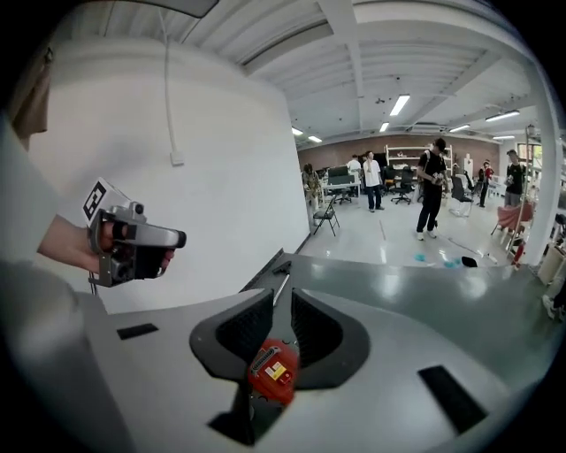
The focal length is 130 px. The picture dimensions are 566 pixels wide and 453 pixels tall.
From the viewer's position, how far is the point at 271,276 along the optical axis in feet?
4.785

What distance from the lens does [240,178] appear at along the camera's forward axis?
1235 mm

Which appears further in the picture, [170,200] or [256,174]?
[256,174]

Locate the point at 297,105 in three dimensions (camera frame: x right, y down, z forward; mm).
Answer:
(329, -2744, 2461)

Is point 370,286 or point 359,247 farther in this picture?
point 359,247

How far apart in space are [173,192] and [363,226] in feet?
10.611

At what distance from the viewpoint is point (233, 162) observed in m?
1.158

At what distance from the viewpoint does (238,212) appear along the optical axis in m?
1.237

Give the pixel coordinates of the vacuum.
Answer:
(272,372)

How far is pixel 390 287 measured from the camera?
3.065 feet

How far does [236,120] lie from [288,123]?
1.259 metres

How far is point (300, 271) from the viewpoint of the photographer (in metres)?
1.449

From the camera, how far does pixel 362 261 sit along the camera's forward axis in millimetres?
1771

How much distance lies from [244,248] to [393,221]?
10.723 feet

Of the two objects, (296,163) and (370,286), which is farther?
(296,163)

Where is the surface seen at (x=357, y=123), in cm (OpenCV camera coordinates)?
(265.5, -362.4, 371.9)

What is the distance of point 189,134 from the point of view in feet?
2.554

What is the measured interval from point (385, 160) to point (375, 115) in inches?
92.73
